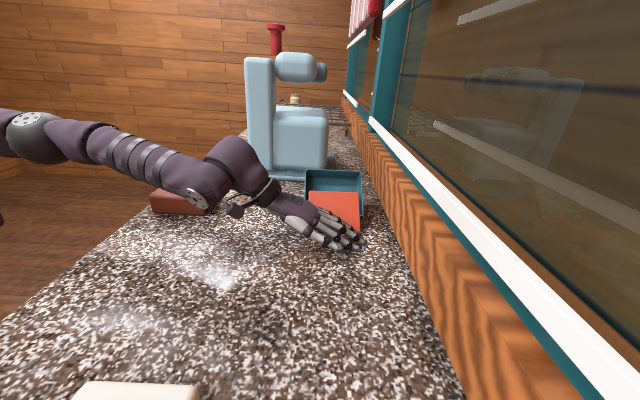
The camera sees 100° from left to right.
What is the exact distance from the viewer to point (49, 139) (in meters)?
0.492

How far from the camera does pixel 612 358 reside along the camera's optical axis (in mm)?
136

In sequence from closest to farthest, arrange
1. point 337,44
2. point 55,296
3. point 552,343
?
1. point 552,343
2. point 55,296
3. point 337,44

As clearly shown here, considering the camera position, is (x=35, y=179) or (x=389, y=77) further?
(x=35, y=179)

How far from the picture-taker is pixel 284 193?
0.539 m

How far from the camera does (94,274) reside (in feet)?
1.489

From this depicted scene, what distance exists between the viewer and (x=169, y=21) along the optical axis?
2457 mm

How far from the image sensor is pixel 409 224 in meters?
0.485

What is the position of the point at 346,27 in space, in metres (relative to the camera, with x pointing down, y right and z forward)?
(-1.567, 0.241, 2.464)

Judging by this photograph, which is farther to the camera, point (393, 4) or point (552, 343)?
point (393, 4)

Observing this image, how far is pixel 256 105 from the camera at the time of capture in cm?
78.3

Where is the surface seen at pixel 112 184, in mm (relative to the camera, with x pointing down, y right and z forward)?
(-168, -2254, 2945)

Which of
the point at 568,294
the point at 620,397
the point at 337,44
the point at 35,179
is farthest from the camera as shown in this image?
the point at 35,179

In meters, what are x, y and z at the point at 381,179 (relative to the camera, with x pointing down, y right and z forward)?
(-0.054, 0.162, 0.714)

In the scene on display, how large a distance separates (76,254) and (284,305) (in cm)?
221.3

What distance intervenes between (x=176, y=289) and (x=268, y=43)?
264.4 cm

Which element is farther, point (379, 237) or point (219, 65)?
point (219, 65)

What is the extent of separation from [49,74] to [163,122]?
3.631ft

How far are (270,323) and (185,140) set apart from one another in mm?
3005

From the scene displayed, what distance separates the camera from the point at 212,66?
2613mm

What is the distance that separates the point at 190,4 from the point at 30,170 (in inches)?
104.79

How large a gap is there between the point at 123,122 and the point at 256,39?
1.659m

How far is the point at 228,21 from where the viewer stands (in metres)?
2.452
